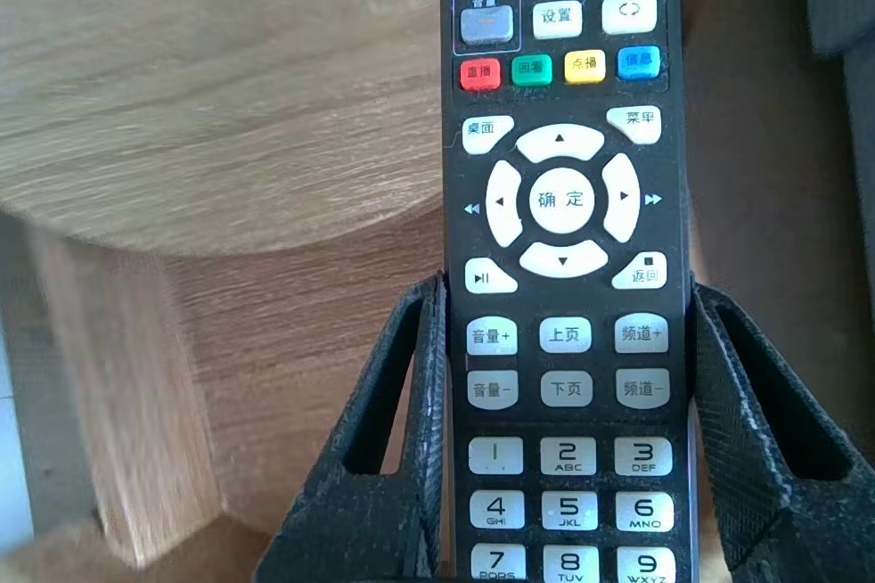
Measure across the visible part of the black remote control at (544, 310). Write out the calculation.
Real span ≈ 4.1 cm
Endpoints: (450, 313), (685, 308)
Span in the image = √((685 - 450)² + (313 - 308)²) = 235 px
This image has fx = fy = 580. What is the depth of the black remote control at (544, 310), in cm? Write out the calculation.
Depth = focal length · real span / span in the image = 580 · 4.1 / 235 = 10.1 cm
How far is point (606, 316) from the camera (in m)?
0.101
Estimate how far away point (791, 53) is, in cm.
69.0
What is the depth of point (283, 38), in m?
0.213
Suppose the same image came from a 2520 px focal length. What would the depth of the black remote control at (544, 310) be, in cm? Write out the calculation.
Depth = focal length · real span / span in the image = 2520 · 4.1 / 235 = 44.0 cm
